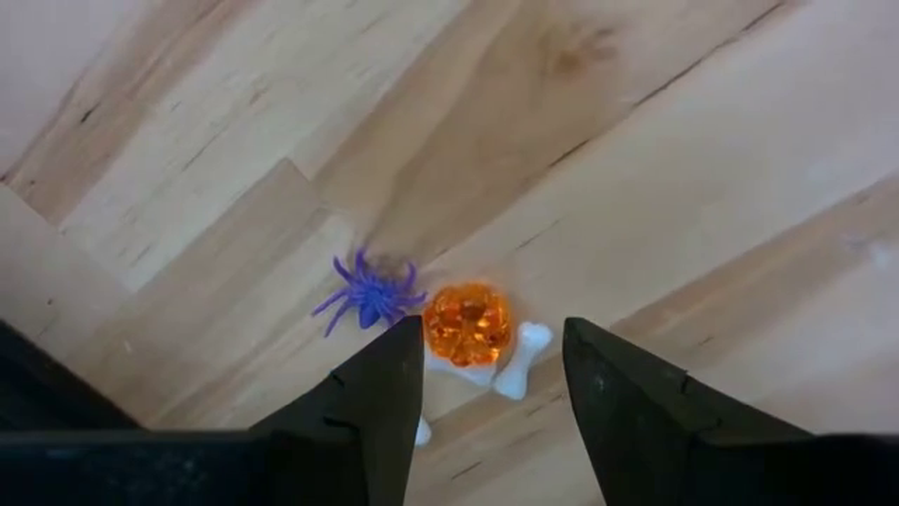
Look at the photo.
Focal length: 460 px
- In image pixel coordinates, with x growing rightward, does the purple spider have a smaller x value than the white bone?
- yes
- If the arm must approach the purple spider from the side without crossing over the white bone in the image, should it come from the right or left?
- left
